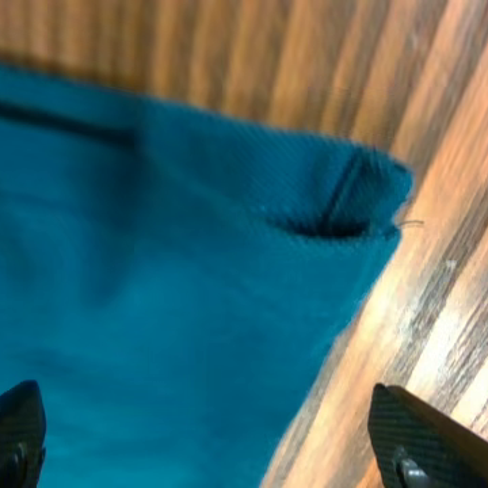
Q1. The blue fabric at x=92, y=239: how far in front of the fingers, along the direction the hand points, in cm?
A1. 2.2

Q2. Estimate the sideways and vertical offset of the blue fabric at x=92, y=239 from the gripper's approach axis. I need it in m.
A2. left by 0.029 and up by 0.029

